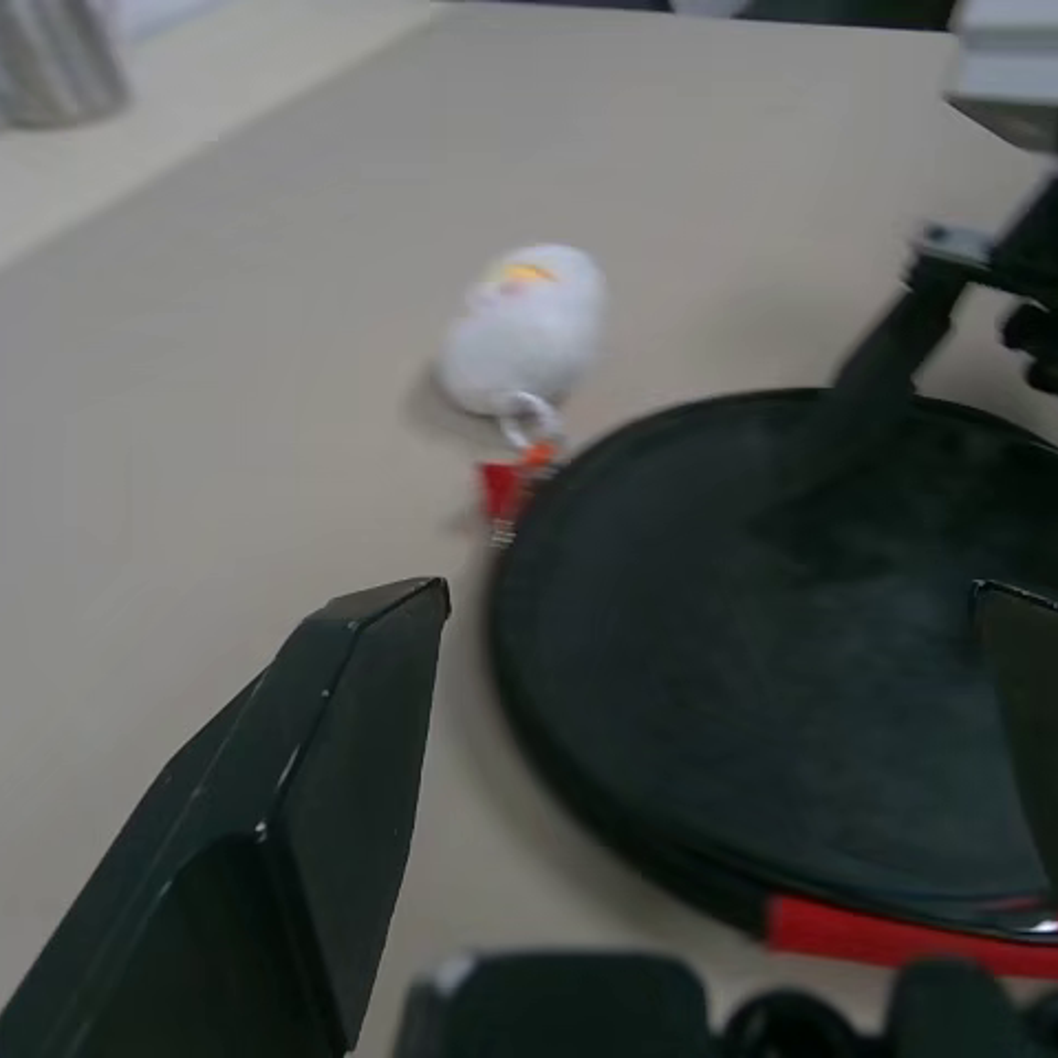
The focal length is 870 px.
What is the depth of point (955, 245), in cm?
22.9
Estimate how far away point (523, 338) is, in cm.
29.7
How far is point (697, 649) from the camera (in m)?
0.226
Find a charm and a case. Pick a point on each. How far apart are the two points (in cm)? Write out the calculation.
Charm: pixel (523, 331), depth ≈ 29.7 cm
Case: pixel (821, 662), depth ≈ 22.2 cm
Offset across the image ≈ 13.4 cm
Depth offset = 29.7 − 22.2 = 7.5 cm
Total distance = √(offset across the image² + depth offset²) = √(13.4² + 7.5²) = 15.4 cm
